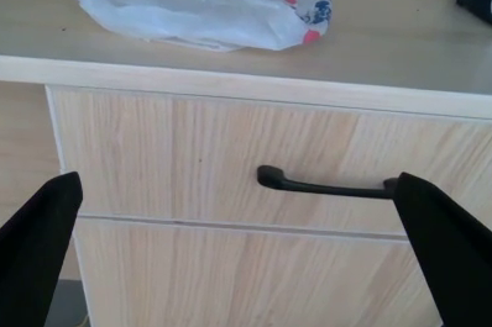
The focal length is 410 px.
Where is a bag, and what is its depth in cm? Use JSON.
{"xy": [215, 10], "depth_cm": 27.7}
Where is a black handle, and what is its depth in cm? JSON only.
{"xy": [273, 180], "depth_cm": 30.8}
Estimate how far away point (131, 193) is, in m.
0.335
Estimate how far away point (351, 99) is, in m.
0.270
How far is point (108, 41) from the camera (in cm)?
28.9
